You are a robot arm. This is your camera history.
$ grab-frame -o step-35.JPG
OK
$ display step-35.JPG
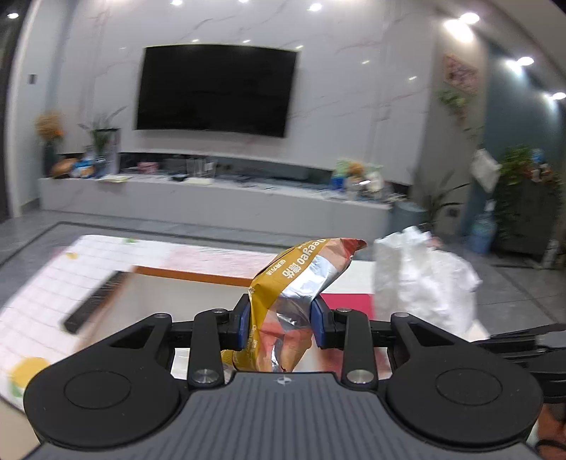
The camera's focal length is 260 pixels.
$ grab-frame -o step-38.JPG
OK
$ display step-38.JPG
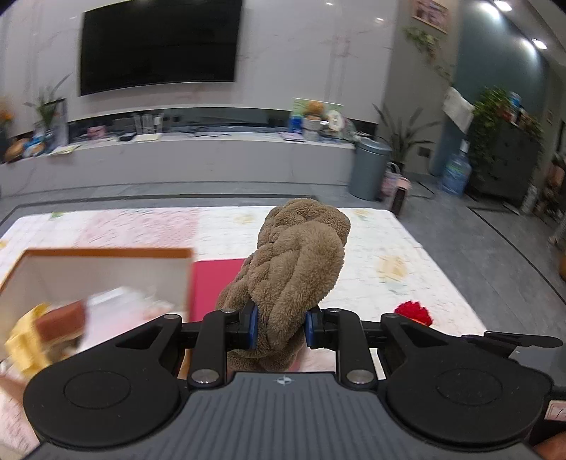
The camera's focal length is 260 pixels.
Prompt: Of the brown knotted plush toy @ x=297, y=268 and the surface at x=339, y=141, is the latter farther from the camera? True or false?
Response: True

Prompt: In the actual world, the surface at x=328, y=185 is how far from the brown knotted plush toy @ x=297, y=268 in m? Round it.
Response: Around 1.9m

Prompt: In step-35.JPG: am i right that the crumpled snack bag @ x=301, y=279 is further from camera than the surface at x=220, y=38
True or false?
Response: False

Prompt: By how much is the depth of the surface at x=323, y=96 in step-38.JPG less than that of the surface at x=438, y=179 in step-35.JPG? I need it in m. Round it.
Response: 0.3m

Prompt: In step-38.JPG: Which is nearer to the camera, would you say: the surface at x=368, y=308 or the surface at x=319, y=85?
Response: The surface at x=368, y=308

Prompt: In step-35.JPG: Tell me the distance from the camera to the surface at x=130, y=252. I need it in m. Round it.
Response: Around 0.7m

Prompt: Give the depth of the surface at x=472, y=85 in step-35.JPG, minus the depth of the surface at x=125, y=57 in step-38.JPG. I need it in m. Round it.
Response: 0.5m

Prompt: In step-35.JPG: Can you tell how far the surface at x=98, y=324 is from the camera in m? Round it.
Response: Around 0.3m

